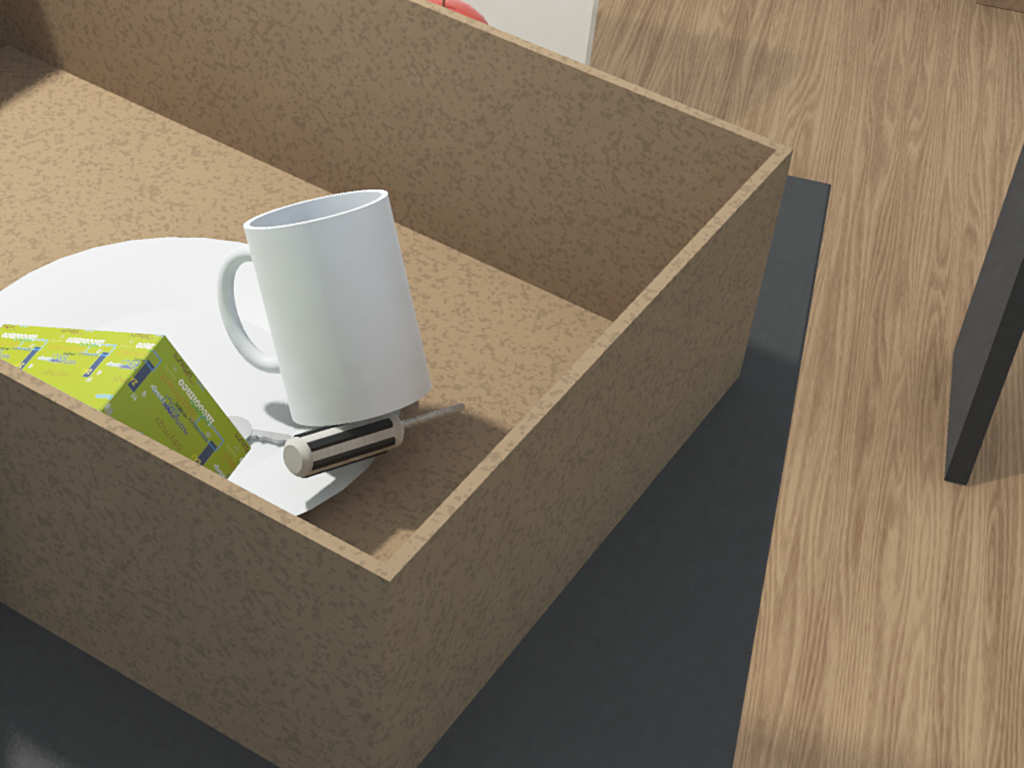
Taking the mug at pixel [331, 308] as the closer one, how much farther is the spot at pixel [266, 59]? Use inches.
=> 8.7 in
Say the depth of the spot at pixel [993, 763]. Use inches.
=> 81.8 in
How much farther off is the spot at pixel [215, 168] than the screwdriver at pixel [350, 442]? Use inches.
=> 9.8 in
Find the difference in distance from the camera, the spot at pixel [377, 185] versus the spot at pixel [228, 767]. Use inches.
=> 12.6 in
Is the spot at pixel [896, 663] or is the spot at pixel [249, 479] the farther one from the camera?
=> The spot at pixel [896, 663]
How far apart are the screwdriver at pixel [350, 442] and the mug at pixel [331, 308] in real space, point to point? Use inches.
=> 2.9 in
